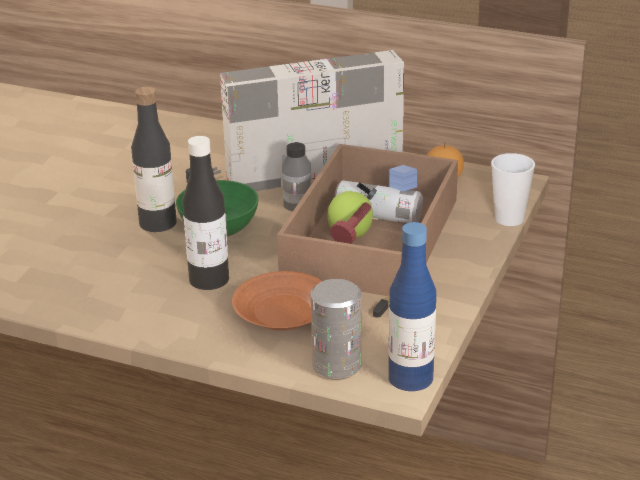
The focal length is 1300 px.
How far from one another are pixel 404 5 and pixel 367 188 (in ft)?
9.82

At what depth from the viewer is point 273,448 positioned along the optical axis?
9.039 feet

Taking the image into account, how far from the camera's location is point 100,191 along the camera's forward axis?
7.096 ft

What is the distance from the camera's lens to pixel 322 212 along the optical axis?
207.4cm

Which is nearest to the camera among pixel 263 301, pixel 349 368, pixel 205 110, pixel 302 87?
pixel 349 368

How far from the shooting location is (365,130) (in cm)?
215.4

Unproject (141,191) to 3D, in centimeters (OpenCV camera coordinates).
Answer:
(-27.8, -7.5, 201.5)

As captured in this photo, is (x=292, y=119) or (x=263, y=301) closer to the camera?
(x=263, y=301)

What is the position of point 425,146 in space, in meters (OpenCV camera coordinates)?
(0.198, -0.175, 2.430)

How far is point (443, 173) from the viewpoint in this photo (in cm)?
209.0

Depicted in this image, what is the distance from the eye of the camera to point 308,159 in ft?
6.81

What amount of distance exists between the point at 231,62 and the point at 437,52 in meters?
0.42

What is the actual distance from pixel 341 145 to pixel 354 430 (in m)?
0.88

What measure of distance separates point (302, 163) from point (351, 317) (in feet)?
1.49

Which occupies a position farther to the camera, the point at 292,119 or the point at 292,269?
the point at 292,119

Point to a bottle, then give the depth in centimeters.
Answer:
(204, 221), 184.4 centimeters

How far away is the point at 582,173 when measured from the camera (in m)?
3.76

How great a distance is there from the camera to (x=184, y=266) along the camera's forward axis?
77.22 inches
